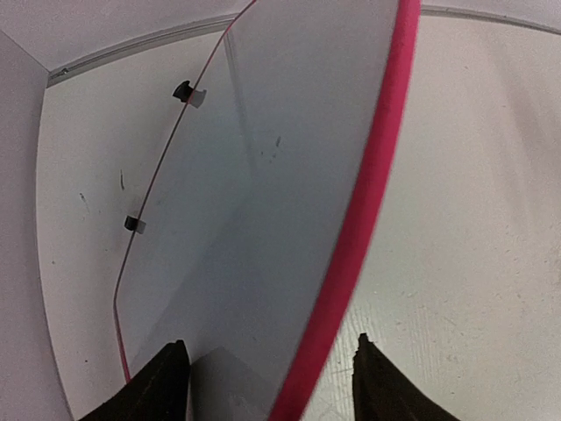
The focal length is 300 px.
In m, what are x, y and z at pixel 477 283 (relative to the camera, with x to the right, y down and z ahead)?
(0.245, 0.094, 0.293)

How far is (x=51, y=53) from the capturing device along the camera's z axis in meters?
0.349

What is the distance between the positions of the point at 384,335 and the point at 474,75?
0.371 meters

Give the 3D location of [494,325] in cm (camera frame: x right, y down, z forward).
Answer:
(27.9, 15.2, 28.3)

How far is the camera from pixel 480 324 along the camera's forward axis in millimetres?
285

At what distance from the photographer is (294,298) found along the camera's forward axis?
64 millimetres

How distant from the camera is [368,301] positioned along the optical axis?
297mm

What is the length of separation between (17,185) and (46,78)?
205 mm

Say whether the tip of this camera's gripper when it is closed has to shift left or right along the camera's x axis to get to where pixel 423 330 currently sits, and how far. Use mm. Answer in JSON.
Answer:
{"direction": "right", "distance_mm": 170}

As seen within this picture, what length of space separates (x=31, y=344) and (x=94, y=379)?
0.330ft

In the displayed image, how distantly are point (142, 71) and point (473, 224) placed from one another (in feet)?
1.546

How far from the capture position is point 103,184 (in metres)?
0.332

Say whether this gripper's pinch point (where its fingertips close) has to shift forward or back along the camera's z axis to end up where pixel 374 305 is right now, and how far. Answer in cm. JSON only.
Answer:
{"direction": "forward", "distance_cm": 20.3}

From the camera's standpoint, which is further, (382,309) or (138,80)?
(138,80)

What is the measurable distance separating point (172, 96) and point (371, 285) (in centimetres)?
32.4

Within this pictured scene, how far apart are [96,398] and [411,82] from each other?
0.584 m

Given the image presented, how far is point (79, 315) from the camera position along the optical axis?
0.308 meters

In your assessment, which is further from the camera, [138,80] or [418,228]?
[138,80]

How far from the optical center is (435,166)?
31.7 centimetres

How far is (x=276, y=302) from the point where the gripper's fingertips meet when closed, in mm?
38

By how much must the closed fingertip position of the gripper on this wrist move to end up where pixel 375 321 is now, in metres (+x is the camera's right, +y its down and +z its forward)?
(0.110, 0.073, 0.200)

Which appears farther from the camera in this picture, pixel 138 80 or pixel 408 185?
pixel 138 80

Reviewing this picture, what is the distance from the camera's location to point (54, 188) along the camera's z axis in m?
0.336

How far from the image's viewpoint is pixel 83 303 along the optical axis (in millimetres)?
310

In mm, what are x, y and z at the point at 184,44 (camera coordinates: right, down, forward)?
(-122, -221, 358)
